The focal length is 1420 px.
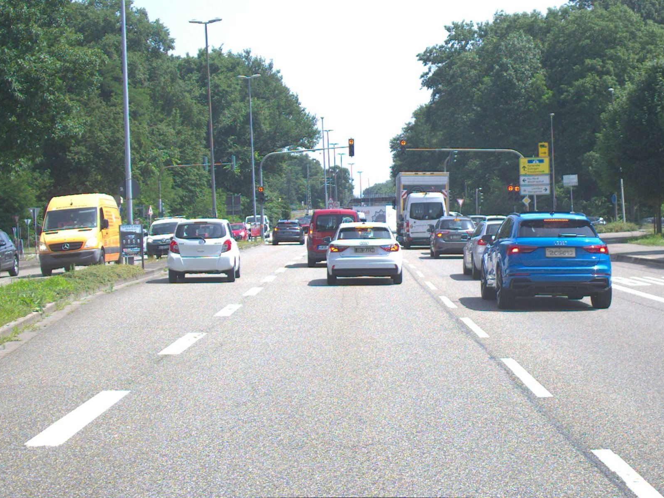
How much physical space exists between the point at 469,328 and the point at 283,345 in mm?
3310

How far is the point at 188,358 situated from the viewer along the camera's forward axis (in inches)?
602

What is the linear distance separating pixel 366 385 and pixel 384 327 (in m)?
6.62

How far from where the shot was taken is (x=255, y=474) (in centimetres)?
842

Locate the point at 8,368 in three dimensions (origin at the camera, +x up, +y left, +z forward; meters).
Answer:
(-1.19, 3.25, 14.35)

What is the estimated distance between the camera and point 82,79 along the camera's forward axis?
6284cm

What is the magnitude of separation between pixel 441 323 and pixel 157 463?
11089mm

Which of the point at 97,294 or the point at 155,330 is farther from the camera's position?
the point at 97,294

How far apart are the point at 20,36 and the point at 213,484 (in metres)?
53.4

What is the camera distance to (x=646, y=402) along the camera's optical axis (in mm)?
11512

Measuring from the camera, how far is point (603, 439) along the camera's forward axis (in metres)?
9.66

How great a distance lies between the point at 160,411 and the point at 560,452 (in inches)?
134

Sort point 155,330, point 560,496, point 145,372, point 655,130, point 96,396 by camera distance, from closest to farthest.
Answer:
point 560,496 < point 96,396 < point 145,372 < point 155,330 < point 655,130

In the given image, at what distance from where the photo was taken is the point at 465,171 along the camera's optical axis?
74.5 meters

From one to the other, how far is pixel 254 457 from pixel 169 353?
690 centimetres

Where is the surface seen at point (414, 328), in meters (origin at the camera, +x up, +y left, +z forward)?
(-1.06, -1.10, 19.05)

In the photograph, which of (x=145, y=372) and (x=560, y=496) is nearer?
(x=560, y=496)

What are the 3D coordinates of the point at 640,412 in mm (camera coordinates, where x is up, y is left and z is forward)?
(-1242, -2365, 10850)

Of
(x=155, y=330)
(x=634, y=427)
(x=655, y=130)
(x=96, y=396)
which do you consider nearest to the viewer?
(x=634, y=427)

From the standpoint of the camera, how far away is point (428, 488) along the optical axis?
7978 mm

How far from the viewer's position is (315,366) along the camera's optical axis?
14.4 m

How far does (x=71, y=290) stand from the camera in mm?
25544

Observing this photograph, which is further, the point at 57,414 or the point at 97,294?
the point at 97,294
